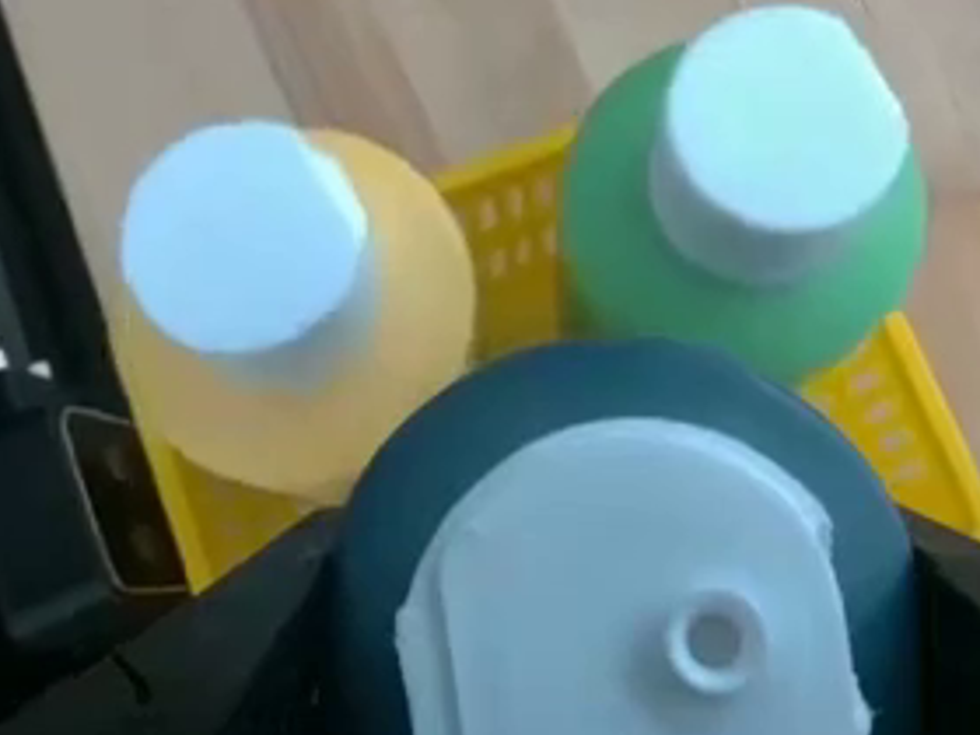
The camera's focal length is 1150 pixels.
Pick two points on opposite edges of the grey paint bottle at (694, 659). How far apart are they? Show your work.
Actual size ≈ 4.4 cm
Endpoints: (334, 659), (918, 659)
Apparent size = 918 − 334 = 584 px
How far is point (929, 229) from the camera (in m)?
0.29
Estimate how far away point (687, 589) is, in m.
0.07
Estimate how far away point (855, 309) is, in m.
0.15
